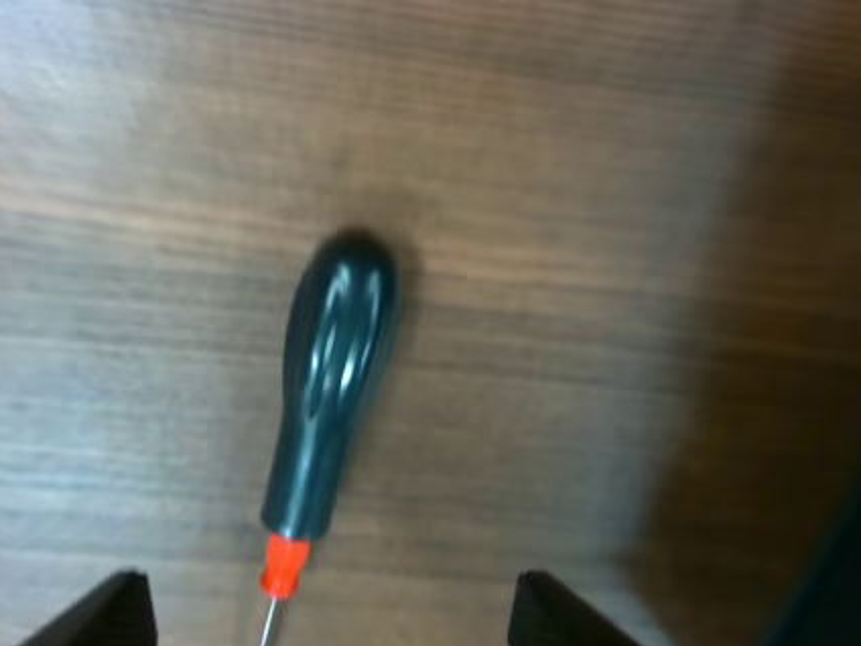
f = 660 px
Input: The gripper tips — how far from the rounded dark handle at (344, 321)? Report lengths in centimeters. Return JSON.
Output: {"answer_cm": 5.9}
